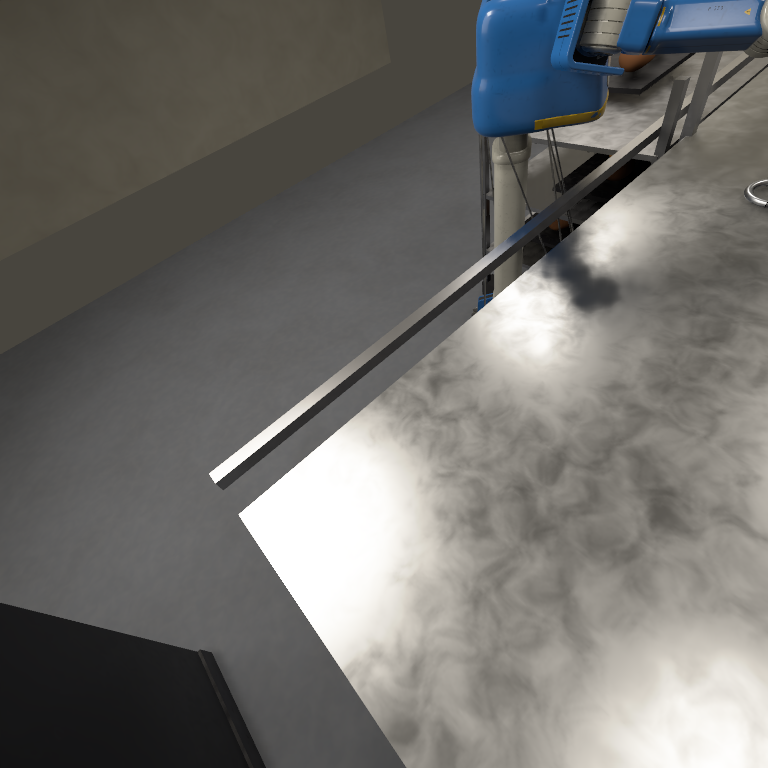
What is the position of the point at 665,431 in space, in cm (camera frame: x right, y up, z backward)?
(45.8, -7.7, -66.6)

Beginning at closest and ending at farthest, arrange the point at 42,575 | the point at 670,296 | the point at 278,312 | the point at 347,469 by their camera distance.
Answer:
the point at 347,469, the point at 670,296, the point at 42,575, the point at 278,312

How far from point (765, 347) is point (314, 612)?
884 mm

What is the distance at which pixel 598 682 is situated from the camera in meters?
0.488

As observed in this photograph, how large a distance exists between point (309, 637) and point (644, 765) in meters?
1.249

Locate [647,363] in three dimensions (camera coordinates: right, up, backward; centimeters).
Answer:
(48.6, 3.8, -75.4)

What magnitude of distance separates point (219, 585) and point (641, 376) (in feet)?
5.433

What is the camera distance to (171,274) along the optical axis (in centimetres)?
336.9

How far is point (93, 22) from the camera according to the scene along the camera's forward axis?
3.971m

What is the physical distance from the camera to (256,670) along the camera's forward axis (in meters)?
1.420

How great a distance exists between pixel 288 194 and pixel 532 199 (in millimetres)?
2774

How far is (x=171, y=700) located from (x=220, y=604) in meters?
0.482

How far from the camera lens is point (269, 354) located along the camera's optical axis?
2.470 m

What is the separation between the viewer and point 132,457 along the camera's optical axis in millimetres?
2172

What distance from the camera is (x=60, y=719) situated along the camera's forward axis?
783 millimetres

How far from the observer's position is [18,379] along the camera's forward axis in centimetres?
286.4

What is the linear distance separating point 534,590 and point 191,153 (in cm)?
603.1

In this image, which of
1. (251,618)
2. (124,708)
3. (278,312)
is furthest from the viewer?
(278,312)

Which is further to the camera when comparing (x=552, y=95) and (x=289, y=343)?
(x=289, y=343)

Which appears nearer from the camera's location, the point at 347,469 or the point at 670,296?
the point at 347,469

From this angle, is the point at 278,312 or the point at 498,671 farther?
the point at 278,312

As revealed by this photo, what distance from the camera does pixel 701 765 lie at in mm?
430

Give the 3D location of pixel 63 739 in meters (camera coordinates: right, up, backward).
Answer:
(-0.595, -0.660, -0.759)
